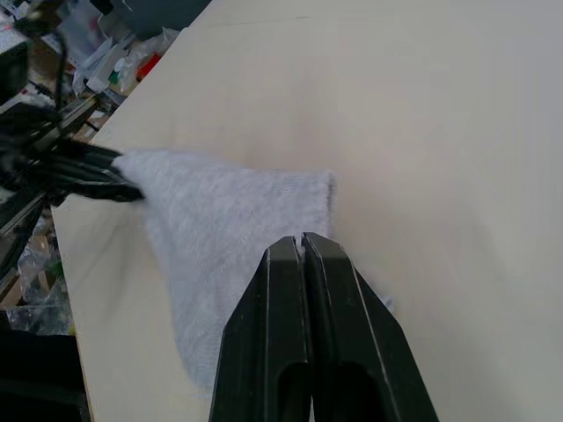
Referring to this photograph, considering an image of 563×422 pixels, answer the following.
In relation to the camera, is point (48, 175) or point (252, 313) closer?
point (252, 313)

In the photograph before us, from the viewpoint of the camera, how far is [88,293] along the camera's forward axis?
14.33 inches

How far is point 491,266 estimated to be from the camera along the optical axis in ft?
0.461

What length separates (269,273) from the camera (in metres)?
0.074

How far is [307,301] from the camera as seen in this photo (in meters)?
0.069

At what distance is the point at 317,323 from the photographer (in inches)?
2.53

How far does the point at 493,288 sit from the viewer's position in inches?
5.37

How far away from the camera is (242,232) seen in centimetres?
12.9

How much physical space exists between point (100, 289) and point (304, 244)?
332mm

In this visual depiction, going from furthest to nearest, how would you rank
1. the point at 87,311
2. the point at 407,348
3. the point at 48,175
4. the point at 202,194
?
the point at 87,311
the point at 48,175
the point at 202,194
the point at 407,348

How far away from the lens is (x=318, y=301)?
67mm

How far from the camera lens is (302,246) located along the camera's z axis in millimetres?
91

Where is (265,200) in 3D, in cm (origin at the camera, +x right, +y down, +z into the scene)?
(-0.5, -0.3, 13.1)

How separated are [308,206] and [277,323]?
0.212 ft

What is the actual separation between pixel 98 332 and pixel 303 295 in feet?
1.024

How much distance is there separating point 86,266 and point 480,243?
15.81 inches

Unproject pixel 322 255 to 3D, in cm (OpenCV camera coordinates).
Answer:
(1.0, 1.1, 7.6)

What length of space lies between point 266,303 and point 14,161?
0.216 m

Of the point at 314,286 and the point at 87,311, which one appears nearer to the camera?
the point at 314,286

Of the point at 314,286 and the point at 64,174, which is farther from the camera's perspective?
the point at 64,174

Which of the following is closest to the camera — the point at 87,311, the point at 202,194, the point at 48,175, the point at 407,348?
the point at 407,348

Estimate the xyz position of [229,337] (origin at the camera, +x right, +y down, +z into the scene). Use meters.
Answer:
(-0.009, 0.024, 0.063)
